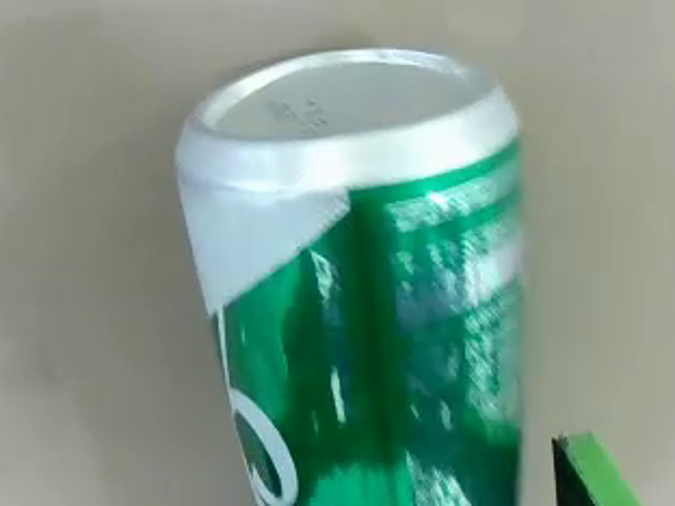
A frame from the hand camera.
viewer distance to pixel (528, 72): 14cm.
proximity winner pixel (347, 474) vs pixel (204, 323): Pixel (347, 474).
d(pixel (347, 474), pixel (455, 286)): 3cm.
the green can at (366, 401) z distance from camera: 11cm.
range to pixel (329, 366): 11cm.
